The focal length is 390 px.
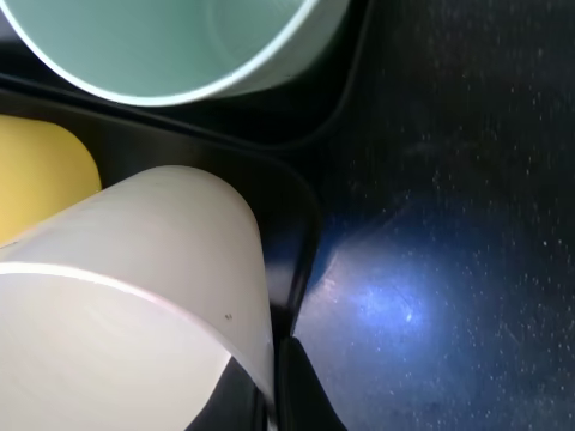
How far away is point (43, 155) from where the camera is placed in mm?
142

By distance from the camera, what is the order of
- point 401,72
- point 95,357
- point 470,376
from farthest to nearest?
point 470,376 > point 401,72 > point 95,357

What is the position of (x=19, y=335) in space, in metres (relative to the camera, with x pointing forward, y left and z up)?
(0.097, 0.069, -0.031)

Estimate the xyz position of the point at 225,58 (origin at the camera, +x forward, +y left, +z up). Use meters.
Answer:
(0.147, 0.023, 0.059)

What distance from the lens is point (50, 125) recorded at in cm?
16.2

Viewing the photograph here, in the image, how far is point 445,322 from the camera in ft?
0.511

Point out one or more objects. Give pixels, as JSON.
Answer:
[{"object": "cream cup", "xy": [115, 298]}]

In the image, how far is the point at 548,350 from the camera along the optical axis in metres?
0.150

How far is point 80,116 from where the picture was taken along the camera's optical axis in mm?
168

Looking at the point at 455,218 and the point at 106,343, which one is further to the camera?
the point at 455,218

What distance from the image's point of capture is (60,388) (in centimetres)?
10.0

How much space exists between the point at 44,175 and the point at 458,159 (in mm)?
149

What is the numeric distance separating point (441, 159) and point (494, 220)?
0.030m

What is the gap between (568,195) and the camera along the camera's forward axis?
137 mm

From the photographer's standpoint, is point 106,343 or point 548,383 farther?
point 548,383

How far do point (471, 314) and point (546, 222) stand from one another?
1.68 inches

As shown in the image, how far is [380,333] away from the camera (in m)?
0.163
